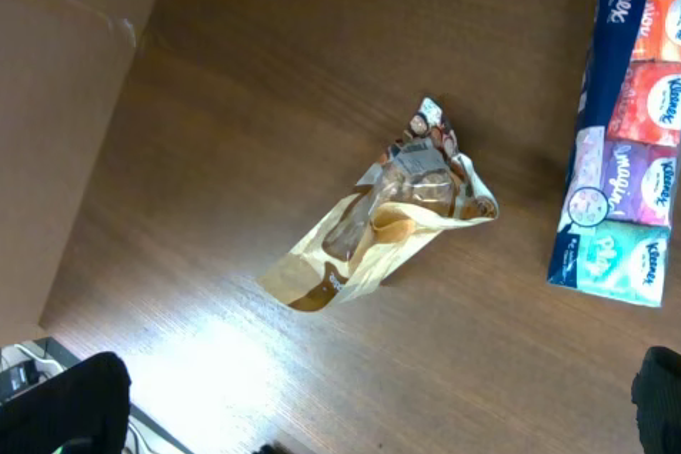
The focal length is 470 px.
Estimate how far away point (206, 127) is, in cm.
50.4
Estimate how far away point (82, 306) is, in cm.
55.5
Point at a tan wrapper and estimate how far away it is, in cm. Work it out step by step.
Pixel: (423, 196)
Edges: (320, 309), (462, 155)
Size in pixels = sqrt((462 - 320)**2 + (309 - 155)**2) = 209 px
Physical size ~ 16.8 cm
Distance = focal length * physical size / size in pixels = 470 * 16.8 / 209 = 37.8 cm
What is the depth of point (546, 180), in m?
0.381
